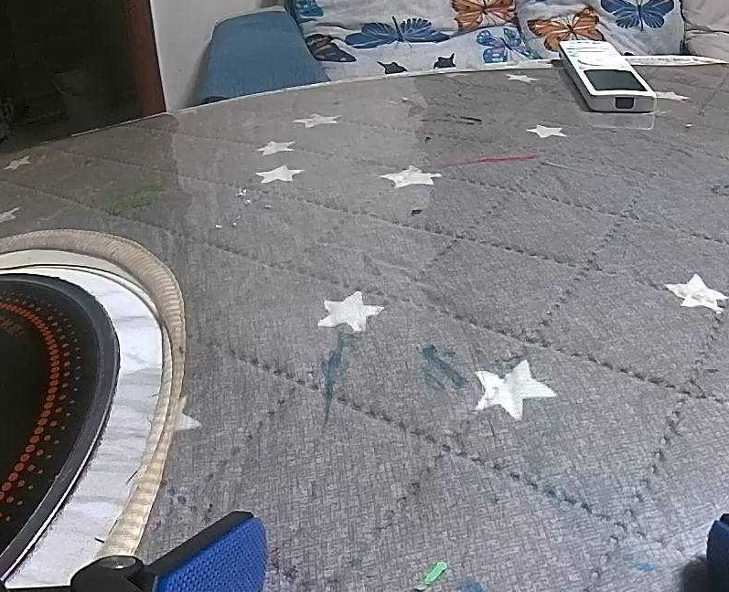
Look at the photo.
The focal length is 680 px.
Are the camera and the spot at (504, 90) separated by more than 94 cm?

nope

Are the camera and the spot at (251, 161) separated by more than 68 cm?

nope

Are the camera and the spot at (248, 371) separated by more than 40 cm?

nope

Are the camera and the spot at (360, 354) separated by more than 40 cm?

nope

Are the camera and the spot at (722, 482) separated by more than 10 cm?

yep

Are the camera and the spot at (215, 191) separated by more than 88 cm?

nope

